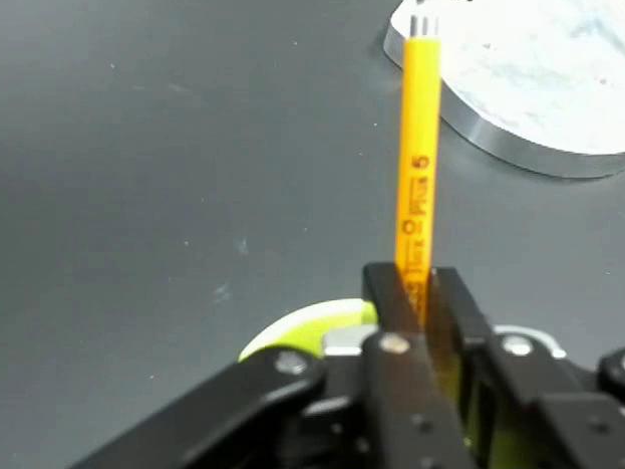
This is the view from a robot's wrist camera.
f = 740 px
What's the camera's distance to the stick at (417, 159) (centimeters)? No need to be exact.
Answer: 16 cm.
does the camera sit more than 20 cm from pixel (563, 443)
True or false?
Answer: False.
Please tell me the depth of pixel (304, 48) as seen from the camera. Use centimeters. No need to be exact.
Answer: 43 cm.
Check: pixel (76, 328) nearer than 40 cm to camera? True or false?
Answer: True.
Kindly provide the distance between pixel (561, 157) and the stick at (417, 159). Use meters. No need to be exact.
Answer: 0.26 m.
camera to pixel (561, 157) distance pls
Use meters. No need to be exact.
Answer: 0.39 m.
